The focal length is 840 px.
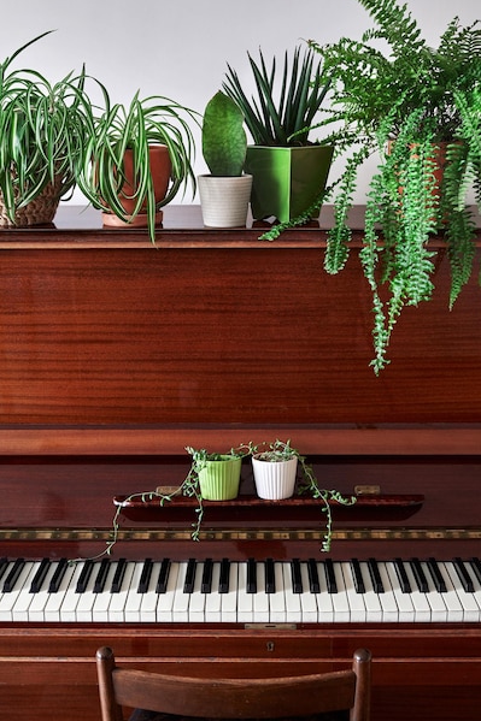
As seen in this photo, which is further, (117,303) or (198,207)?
(198,207)

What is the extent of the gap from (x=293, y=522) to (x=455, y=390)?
1.64 ft

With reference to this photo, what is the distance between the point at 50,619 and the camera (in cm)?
187

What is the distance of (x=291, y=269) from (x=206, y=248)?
0.20 metres

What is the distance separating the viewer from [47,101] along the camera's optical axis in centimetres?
179

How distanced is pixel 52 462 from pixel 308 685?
0.97 meters

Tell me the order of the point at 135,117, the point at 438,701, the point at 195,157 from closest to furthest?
the point at 135,117, the point at 438,701, the point at 195,157

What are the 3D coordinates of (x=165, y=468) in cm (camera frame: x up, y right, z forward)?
(-27, -18, 207)

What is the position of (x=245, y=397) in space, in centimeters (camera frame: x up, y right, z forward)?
(-9, 1, 202)

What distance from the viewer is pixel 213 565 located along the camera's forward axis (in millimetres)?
1997

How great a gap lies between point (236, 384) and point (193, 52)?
103cm

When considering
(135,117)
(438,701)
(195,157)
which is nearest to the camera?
(135,117)

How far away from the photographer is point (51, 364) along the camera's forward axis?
2008 millimetres

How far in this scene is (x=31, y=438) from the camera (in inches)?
80.6

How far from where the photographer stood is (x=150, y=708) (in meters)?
1.41

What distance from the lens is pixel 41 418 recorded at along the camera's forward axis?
2043 millimetres

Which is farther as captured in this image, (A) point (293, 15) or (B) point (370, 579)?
(A) point (293, 15)

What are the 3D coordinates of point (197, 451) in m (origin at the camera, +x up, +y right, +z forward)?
(-0.22, -0.10, 2.01)

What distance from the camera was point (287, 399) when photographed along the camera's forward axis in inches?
79.8

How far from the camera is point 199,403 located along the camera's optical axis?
6.67ft

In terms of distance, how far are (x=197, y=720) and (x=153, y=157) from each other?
123 cm

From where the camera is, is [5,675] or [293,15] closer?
[5,675]

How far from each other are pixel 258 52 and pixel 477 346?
1.07 m
